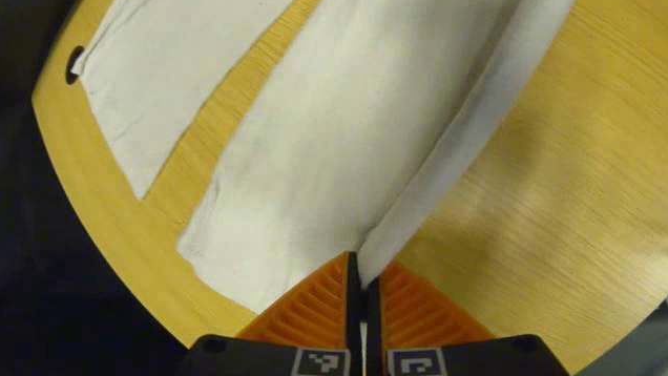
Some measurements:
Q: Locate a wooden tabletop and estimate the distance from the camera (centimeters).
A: column 620, row 84, 14.7 centimeters
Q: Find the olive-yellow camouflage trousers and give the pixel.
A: No olive-yellow camouflage trousers in this image
